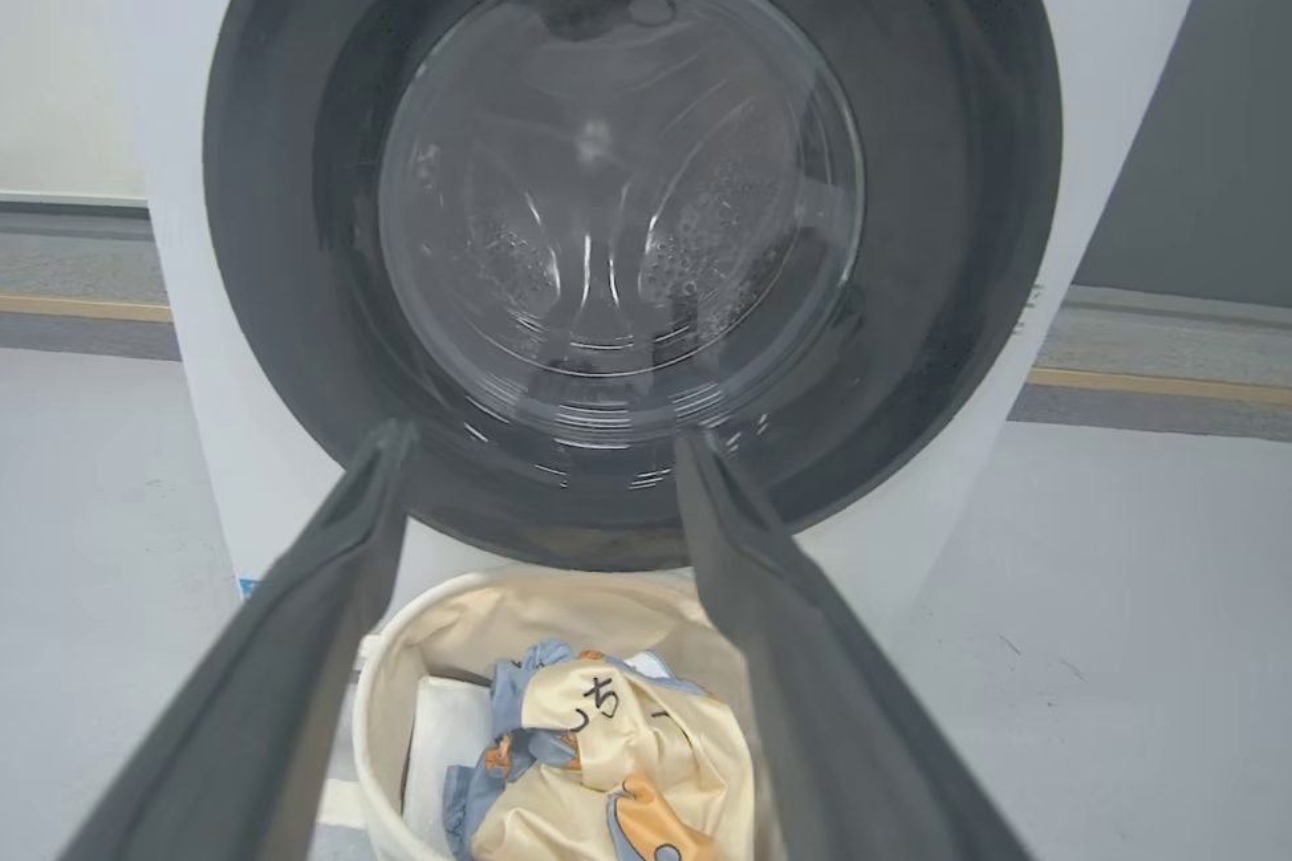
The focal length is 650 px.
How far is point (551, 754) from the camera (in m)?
0.413
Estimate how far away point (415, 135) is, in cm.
38.7
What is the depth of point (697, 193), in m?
0.407
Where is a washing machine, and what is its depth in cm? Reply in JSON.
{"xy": [626, 175], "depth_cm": 40.4}
